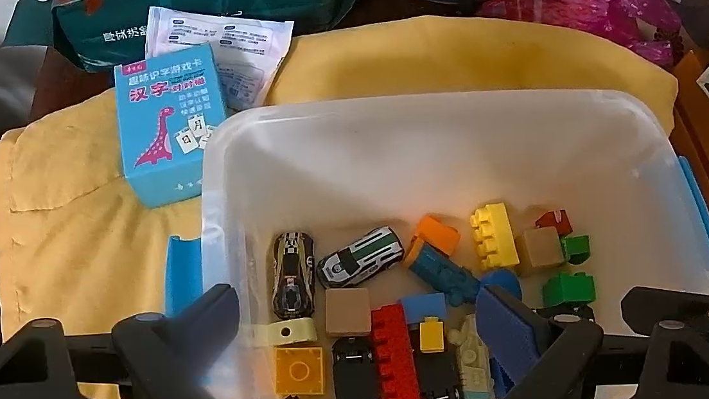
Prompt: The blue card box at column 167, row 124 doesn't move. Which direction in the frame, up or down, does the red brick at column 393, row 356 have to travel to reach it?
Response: up

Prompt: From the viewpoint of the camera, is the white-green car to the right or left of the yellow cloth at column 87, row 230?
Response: right

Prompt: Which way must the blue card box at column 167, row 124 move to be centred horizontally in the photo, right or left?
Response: right

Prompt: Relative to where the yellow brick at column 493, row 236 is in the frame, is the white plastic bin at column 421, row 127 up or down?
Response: up

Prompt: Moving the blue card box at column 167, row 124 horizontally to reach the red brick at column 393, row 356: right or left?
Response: right

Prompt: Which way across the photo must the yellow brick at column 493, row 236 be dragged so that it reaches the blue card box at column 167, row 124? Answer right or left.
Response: left

